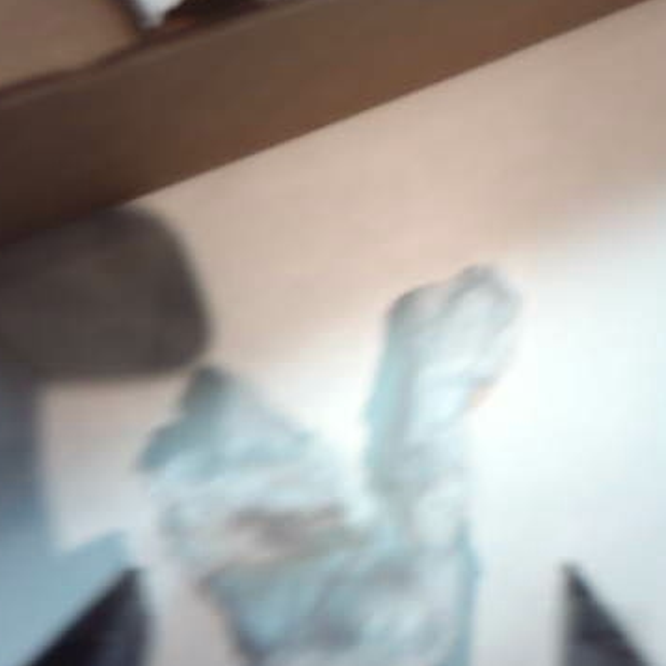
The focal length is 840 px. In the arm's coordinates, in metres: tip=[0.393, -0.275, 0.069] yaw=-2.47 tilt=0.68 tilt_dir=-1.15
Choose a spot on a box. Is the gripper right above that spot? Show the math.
Box: pixel (2, 105)
Spot straight below the gripper: (329, 548)
Error right in the picture ≈ -0.031 m
Error up in the picture ≈ 0.043 m
Picture right, in the arm's axes = (cos(yaw), sin(yaw)) = (cos(-2.47), sin(-2.47)) = (-0.783, -0.622)
Picture up, in the arm's axes = (-sin(yaw), cos(yaw)) = (0.622, -0.783)
Move = error right × picture right + error up × picture up = -0.031 × (-0.783, -0.622) + 0.043 × (0.622, -0.783) = (0.051, -0.014) m
Goal = tip + move = (0.393, -0.275) + (0.051, -0.014) = (0.444, -0.289) m
Length of the move = √(0.051² + (-0.014)²) = 0.053 m
Lined up (within 0.02 m)? 0.053 ≥ 0.02, so no
